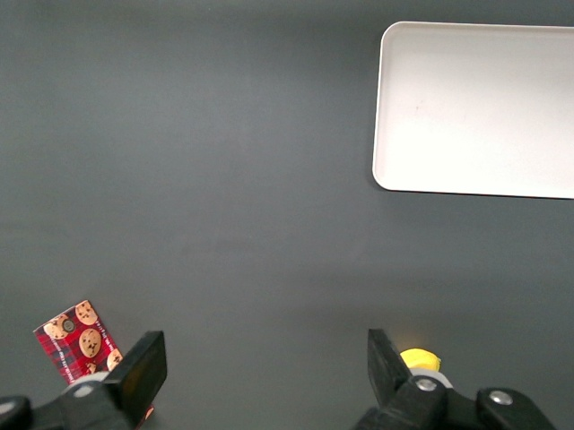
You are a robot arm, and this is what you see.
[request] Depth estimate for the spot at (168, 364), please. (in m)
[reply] 0.592m
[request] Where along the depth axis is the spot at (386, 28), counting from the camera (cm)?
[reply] 50.3cm
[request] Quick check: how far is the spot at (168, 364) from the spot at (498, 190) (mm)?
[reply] 606mm
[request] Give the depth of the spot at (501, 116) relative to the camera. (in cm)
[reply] 52.3cm
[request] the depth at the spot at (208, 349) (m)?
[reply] 0.586m
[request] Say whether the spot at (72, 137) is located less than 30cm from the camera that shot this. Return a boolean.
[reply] False
